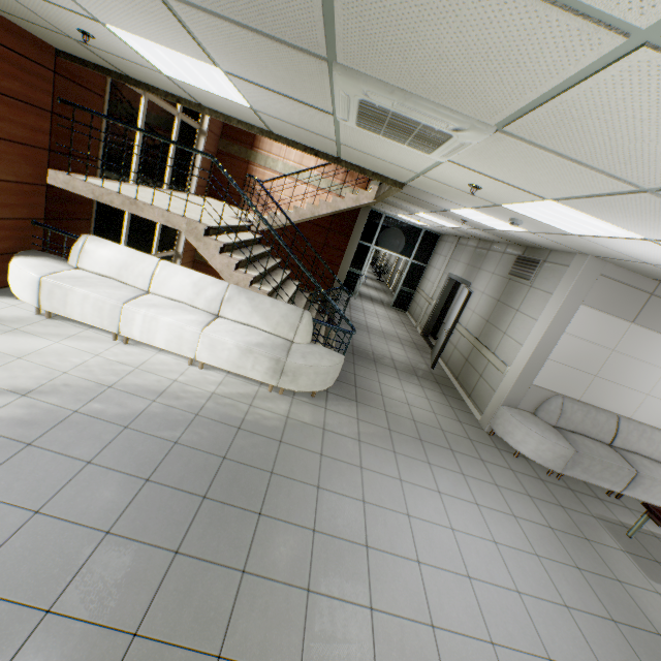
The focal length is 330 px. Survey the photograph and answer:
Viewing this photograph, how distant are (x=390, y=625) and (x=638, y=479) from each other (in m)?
5.11

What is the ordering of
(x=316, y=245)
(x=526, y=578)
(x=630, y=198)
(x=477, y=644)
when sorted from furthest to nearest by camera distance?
(x=316, y=245), (x=526, y=578), (x=477, y=644), (x=630, y=198)

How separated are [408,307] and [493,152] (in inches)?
447

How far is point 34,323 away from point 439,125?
5.18 m

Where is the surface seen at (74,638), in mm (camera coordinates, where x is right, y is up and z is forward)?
(-1399, -1687, 1809)

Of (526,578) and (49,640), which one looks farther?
(526,578)

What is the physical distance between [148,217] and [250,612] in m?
5.11

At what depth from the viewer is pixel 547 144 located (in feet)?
6.08

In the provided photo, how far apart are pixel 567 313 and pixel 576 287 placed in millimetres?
415

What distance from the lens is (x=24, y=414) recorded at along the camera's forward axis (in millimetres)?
2992

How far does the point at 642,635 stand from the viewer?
309 centimetres

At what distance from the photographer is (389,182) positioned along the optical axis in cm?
476

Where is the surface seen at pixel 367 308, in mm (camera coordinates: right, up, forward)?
(1318, 798, 11883)

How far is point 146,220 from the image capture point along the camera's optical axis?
8.04 metres

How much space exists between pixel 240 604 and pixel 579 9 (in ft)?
10.9

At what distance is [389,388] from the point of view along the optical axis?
20.4ft

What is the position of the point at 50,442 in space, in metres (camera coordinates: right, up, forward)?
(-2.40, -0.96, 2.83)

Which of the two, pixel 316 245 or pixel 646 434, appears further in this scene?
pixel 316 245

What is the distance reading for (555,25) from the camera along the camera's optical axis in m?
1.03

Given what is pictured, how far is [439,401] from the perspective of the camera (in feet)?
21.2

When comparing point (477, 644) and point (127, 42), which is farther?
point (127, 42)

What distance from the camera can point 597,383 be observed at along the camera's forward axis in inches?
221

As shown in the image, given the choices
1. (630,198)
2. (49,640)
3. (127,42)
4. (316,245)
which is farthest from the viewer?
(316,245)
